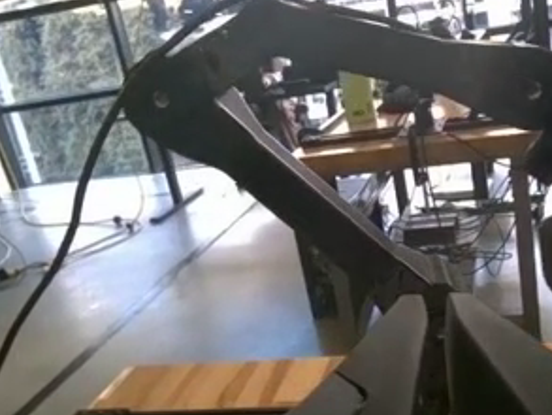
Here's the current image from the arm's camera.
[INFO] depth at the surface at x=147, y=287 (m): 3.463
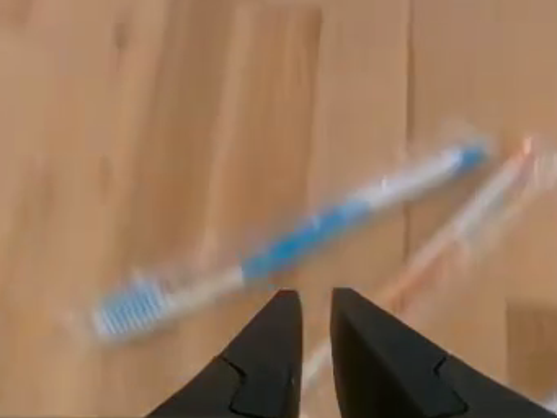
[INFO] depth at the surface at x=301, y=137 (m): 0.251
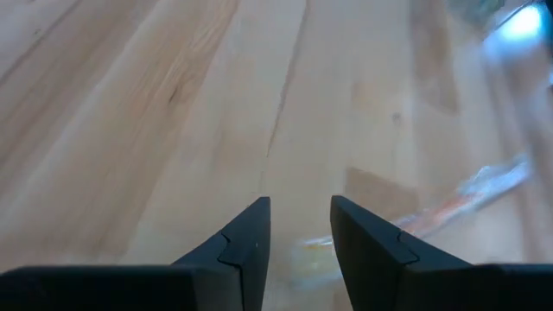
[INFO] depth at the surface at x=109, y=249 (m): 0.106
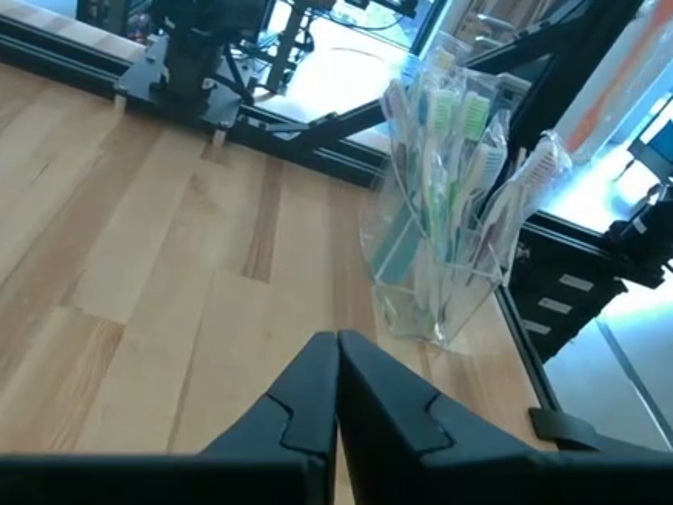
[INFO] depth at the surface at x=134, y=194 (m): 0.408
